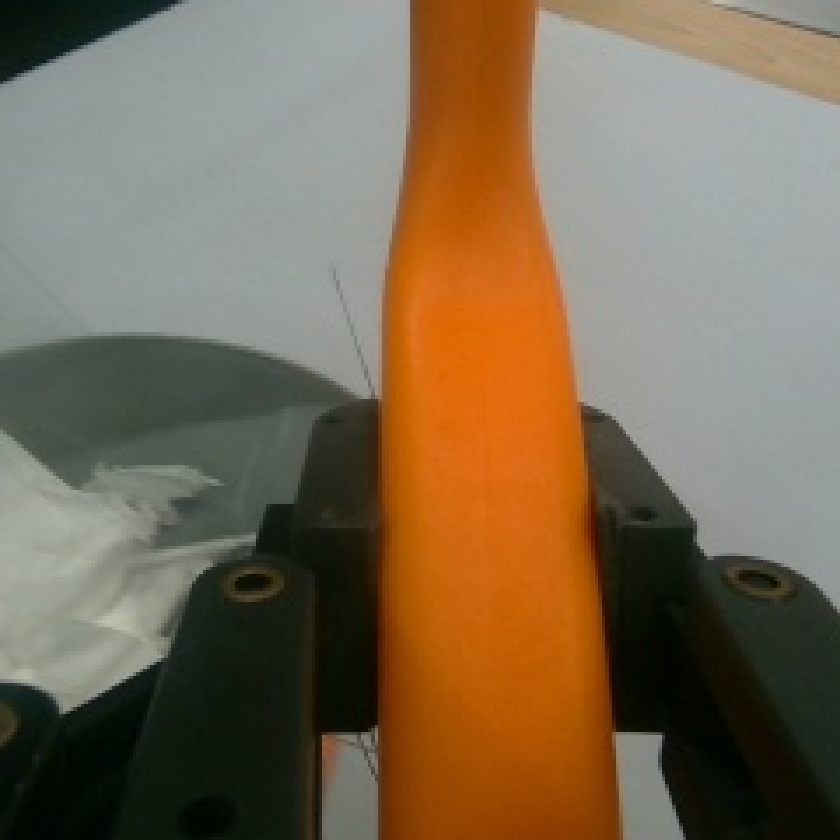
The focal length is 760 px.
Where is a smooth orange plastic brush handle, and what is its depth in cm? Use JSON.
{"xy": [498, 719], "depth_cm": 7.2}
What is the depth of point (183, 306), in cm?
28.0
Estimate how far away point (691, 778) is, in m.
0.07
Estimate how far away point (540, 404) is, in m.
0.09
